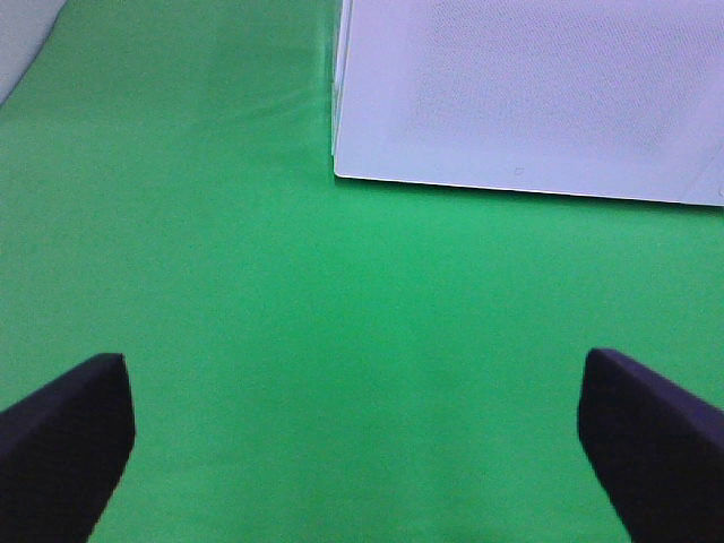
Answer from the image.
I need to know if the spot at column 476, row 68 is closer than 22 centimetres to the camera. no
Straight-line distance, the spot at column 131, row 324 to the spot at column 709, row 167 in centimeters? approx. 55.0 centimetres
Could you estimate how far the spot at column 131, row 324 is from the camera in centimeters? approx. 44.0 centimetres
What's the z-distance of the spot at column 500, row 382 from the camera in centimeters? approx. 44.0 centimetres
camera to the spot at column 285, row 515 longer than camera to the spot at column 709, row 167? no
The spot at column 234, row 402 — depth in centimeters? approx. 40.8 centimetres
